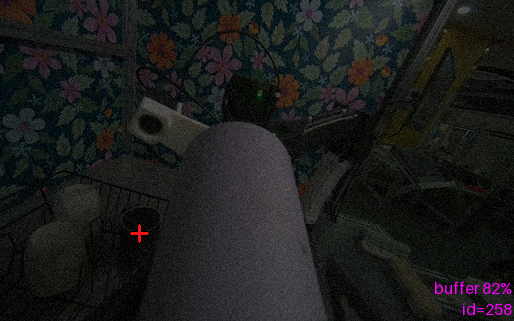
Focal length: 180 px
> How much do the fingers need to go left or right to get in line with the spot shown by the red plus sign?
Just about 215 mm to the left.
